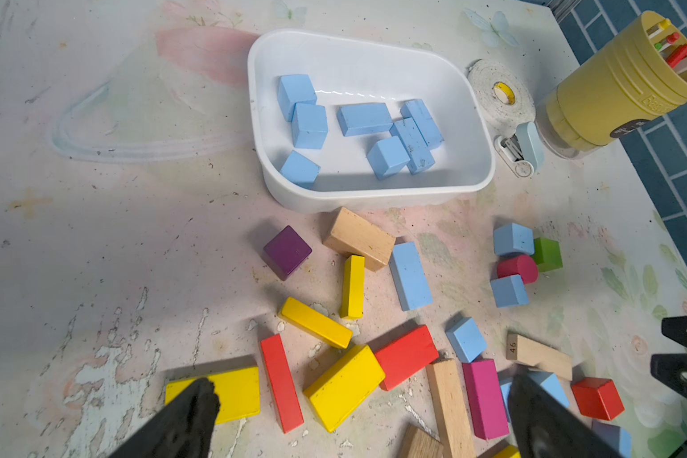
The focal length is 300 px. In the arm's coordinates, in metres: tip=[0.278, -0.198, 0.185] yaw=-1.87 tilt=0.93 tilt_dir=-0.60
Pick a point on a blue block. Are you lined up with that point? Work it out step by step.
Blue block: pixel (469, 345)
Going straight down, the gripper lands at: (287, 362)
Offset right in the picture ~ 0.175 m
Offset up in the picture ~ 0.010 m
Picture right, in the arm's axes = (cos(yaw), sin(yaw)) = (cos(-1.87), sin(-1.87)) = (-0.295, -0.956)
Picture up, in the arm's axes = (-sin(yaw), cos(yaw)) = (0.956, -0.295)
Move = offset right * picture right + offset up * picture up = 0.175 * (-0.295, -0.956) + 0.010 * (0.956, -0.295) = (-0.042, -0.170) m
Target = tip + move = (0.278, -0.198) + (-0.042, -0.170) = (0.236, -0.368) m
Distance to move = sqrt((-0.042)**2 + (-0.170)**2) = 0.175 m
Lined up (within 0.02 m)? 0.175 >= 0.02, so no
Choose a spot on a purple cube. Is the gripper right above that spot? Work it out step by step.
Purple cube: pixel (285, 250)
Going straight down, the gripper lands at: (287, 362)
Offset right in the picture ~ -0.009 m
Offset up in the picture ~ 0.077 m
Picture right, in the arm's axes = (cos(yaw), sin(yaw)) = (cos(-1.87), sin(-1.87)) = (-0.295, -0.956)
Picture up, in the arm's axes = (-sin(yaw), cos(yaw)) = (0.956, -0.295)
Move = offset right * picture right + offset up * picture up = -0.009 * (-0.295, -0.956) + 0.077 * (0.956, -0.295) = (0.076, -0.014) m
Target = tip + move = (0.278, -0.198) + (0.076, -0.014) = (0.354, -0.212) m
Distance to move = sqrt(0.076**2 + (-0.014)**2) = 0.077 m
Lined up (within 0.02 m)? 0.077 >= 0.02, so no
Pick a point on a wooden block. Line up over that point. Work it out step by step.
Wooden block: pixel (353, 236)
Going straight down, the gripper lands at: (287, 362)
Offset right in the picture ~ 0.049 m
Offset up in the picture ~ 0.095 m
Picture right, in the arm's axes = (cos(yaw), sin(yaw)) = (cos(-1.87), sin(-1.87)) = (-0.295, -0.956)
Picture up, in the arm's axes = (-sin(yaw), cos(yaw)) = (0.956, -0.295)
Move = offset right * picture right + offset up * picture up = 0.049 * (-0.295, -0.956) + 0.095 * (0.956, -0.295) = (0.076, -0.075) m
Target = tip + move = (0.278, -0.198) + (0.076, -0.075) = (0.354, -0.273) m
Distance to move = sqrt(0.076**2 + (-0.075)**2) = 0.107 m
Lined up already (within 0.02 m)? 0.107 >= 0.02, so no
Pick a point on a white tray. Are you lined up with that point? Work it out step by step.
White tray: pixel (356, 70)
Going straight down, the gripper lands at: (287, 362)
Offset right in the picture ~ 0.051 m
Offset up in the picture ~ 0.279 m
Picture right, in the arm's axes = (cos(yaw), sin(yaw)) = (cos(-1.87), sin(-1.87)) = (-0.295, -0.956)
Picture up, in the arm's axes = (-sin(yaw), cos(yaw)) = (0.956, -0.295)
Move = offset right * picture right + offset up * picture up = 0.051 * (-0.295, -0.956) + 0.279 * (0.956, -0.295) = (0.252, -0.131) m
Target = tip + move = (0.278, -0.198) + (0.252, -0.131) = (0.530, -0.329) m
Distance to move = sqrt(0.252**2 + (-0.131)**2) = 0.284 m
Lined up (within 0.02 m)? 0.284 >= 0.02, so no
